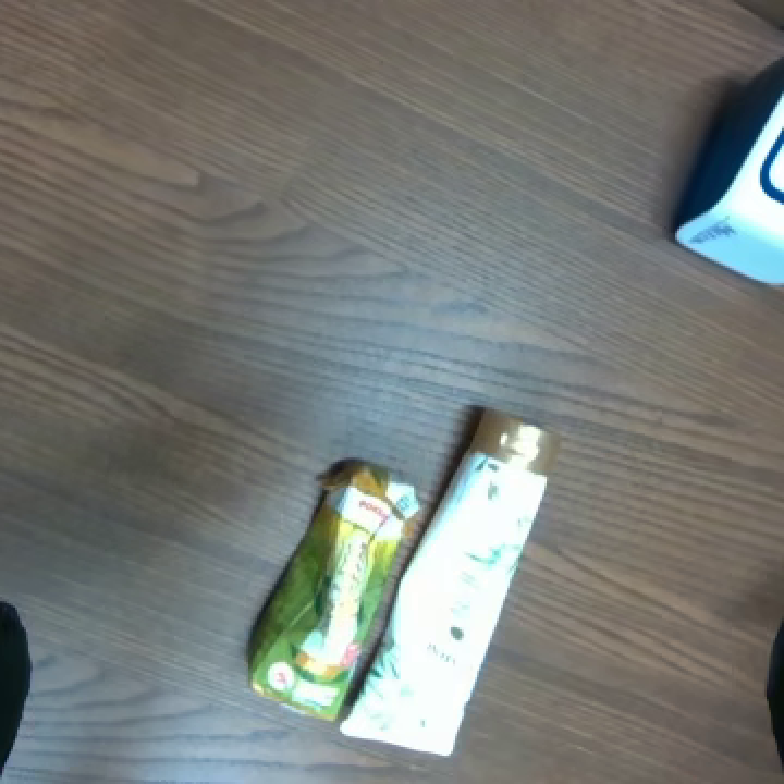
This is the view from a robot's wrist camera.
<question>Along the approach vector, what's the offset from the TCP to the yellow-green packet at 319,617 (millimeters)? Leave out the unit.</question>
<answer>216</answer>
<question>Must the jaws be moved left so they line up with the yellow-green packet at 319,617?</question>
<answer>Yes</answer>
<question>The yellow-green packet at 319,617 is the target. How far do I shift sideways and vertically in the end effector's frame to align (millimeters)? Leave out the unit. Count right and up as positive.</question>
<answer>(-37, -201)</answer>
